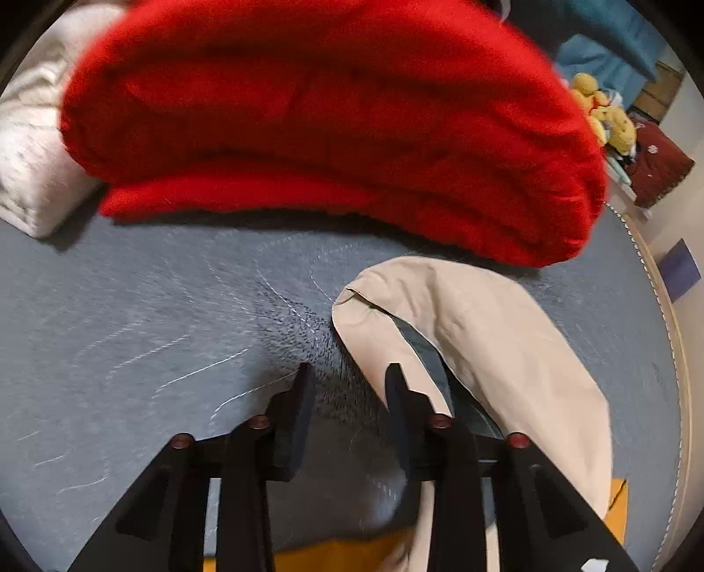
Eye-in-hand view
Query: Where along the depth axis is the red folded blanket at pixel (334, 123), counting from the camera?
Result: Roughly 148 mm.
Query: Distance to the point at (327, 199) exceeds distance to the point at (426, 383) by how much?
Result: Just about 43 mm.
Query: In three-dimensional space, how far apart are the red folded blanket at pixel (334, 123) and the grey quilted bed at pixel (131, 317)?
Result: I'd say 229 mm.
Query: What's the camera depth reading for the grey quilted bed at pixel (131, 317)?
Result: Somewhere near 183 mm.
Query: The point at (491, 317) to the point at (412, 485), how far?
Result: They're about 143 mm apart.
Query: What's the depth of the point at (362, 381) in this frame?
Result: Somewhere near 207 mm.
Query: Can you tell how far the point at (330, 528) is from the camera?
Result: That's 144 mm.
